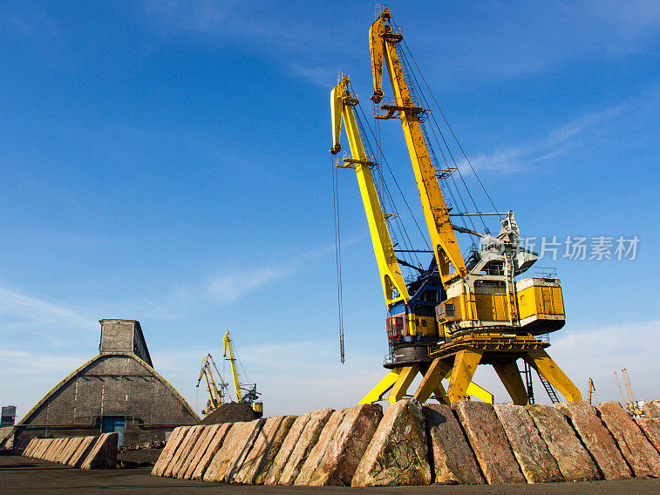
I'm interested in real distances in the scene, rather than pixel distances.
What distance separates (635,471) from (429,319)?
86.1ft

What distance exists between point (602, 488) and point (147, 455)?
3171 cm

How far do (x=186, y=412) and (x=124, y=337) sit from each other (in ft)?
34.2

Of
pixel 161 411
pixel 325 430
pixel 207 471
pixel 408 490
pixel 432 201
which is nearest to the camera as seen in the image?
pixel 408 490

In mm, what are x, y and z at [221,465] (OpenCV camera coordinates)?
(-2651, 5356, 13188)

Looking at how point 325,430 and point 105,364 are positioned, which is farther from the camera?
point 105,364

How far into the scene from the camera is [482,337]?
30293mm

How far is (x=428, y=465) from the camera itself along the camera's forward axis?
9.22m

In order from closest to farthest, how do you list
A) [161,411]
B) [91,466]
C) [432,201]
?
[91,466] → [432,201] → [161,411]

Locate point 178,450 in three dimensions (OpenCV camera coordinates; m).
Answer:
(-4.92, 6.57, 17.41)

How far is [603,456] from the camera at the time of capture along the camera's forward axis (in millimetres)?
10117

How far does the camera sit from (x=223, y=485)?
11684 mm

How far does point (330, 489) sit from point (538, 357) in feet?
82.5

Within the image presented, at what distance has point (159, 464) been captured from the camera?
18058 millimetres

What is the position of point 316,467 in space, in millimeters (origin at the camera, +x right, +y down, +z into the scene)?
(-258, 4074, 9974)

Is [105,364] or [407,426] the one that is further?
[105,364]

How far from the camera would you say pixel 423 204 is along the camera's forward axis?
34.3 m

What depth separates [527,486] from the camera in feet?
29.5

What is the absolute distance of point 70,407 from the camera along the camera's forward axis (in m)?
52.9

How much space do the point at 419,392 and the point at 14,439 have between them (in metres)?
41.9

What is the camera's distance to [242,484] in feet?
38.2

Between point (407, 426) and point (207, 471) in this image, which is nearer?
point (407, 426)

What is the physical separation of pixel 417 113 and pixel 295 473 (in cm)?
2896
